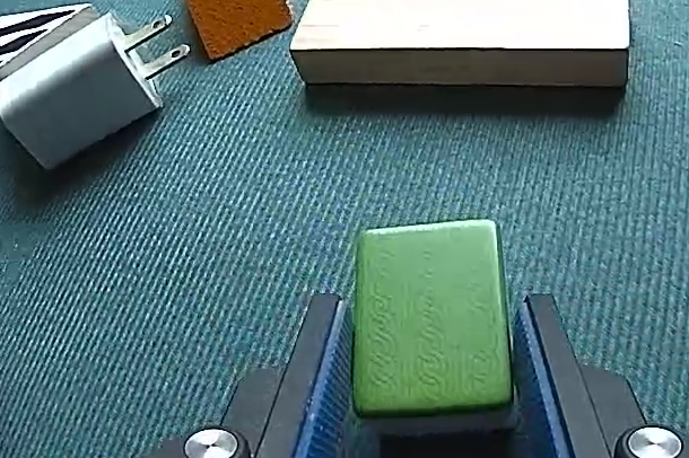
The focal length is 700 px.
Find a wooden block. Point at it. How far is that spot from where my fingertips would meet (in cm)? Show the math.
Where the fingertips would meet: pixel (444, 325), depth ≈ 12.9 cm
Wooden block: pixel (543, 28), depth ≈ 17.3 cm
Forward = object depth - fingertip depth = 17.3 - 12.9 = 4.4 cm
Right of the fingertips ≈ 2.5 cm
Down from the fingertips ≈ -6.3 cm
Total distance = √(forward² + right² + down²) = √(4.4² + 2.5² + (-6.3)²) = 8.1 cm
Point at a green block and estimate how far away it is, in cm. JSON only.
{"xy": [430, 318], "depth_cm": 11.6}
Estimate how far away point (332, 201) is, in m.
0.17
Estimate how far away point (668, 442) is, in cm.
7.8
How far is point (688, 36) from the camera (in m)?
0.18
